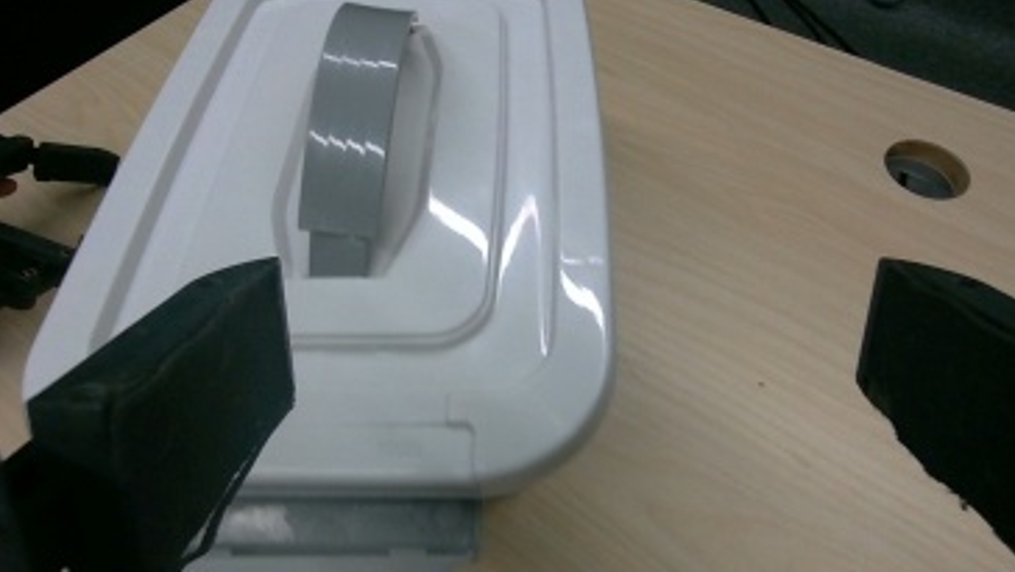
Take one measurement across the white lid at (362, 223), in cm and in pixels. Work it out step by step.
Actual size ≈ 17.1 cm
Edges: (96, 223), (606, 223)
Size in the image = 606 - 96 = 510 px
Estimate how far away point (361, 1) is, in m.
0.282
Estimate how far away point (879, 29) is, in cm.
144.9
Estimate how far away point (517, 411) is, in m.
0.160
